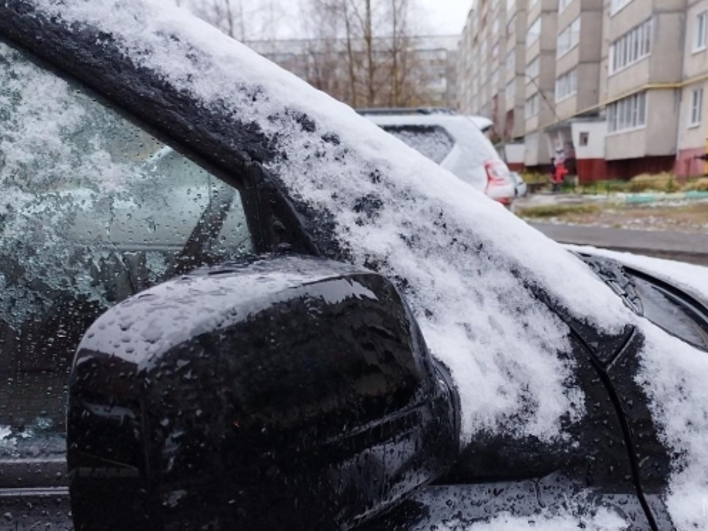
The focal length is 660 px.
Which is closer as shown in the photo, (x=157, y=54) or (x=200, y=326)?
(x=200, y=326)

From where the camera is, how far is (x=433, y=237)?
3.30ft

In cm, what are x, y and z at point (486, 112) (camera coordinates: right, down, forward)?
(1529, -1775, 7561)

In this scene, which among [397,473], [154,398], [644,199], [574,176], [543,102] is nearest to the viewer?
[154,398]

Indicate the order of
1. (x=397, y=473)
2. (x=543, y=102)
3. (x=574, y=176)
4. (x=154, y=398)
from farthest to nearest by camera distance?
(x=543, y=102), (x=574, y=176), (x=397, y=473), (x=154, y=398)

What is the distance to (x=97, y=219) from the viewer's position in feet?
3.48

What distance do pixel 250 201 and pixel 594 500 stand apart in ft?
2.14

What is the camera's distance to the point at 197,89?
1.00 m

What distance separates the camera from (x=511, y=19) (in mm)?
57161

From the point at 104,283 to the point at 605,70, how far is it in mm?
38841

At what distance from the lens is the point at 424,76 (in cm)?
3730

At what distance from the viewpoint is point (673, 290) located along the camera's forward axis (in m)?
1.93

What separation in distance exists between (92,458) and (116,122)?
568mm

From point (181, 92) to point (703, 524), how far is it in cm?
96

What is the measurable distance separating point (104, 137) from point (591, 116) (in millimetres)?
38485

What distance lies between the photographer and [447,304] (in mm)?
989

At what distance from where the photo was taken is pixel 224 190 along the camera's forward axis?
1.02 m

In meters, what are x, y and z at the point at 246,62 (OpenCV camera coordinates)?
(-0.17, -0.32, 1.06)

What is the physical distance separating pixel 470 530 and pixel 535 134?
49599 mm

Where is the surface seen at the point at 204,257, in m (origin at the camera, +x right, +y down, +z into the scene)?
(-0.23, -0.01, 1.06)

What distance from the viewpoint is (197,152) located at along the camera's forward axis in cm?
99

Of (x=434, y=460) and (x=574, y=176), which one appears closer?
(x=434, y=460)
